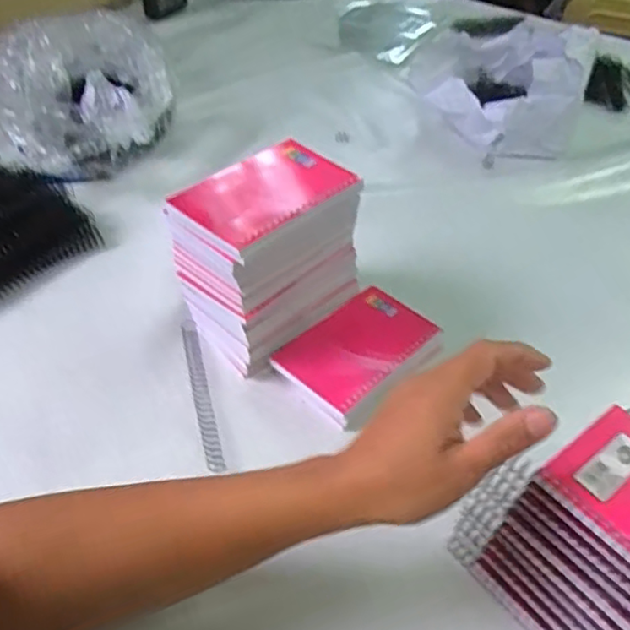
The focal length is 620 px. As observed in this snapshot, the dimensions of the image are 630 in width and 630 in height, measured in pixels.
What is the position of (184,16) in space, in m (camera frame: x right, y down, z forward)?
(-0.222, -0.508, 1.051)

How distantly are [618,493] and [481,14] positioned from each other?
105.5cm

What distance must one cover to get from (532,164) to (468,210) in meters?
0.140

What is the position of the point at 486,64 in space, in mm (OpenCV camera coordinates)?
(249, -362, 894)

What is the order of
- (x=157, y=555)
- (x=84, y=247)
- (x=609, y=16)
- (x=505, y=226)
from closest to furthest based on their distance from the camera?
(x=157, y=555) → (x=84, y=247) → (x=505, y=226) → (x=609, y=16)

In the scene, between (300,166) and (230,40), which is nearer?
(300,166)

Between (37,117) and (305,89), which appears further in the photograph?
(305,89)

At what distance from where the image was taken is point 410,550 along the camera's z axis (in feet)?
1.362

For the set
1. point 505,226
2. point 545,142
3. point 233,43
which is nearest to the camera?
point 505,226

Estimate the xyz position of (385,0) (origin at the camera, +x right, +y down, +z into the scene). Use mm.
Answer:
(131, -586, 1151)

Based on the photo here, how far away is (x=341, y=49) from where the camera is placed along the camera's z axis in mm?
1003

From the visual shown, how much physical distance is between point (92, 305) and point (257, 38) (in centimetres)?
63.2

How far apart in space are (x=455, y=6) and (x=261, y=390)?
38.11 inches

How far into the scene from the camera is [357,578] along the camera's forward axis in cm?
39.7

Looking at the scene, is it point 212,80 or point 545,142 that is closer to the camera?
point 545,142

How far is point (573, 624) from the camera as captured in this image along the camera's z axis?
1.188ft

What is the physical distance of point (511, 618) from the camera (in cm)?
39.2

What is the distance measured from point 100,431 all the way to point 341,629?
0.958 ft

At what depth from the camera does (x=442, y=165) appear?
773mm

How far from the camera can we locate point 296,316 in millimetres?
511

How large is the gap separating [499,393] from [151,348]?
1.064 ft

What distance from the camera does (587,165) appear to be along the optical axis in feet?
2.576

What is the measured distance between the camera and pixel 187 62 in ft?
2.982
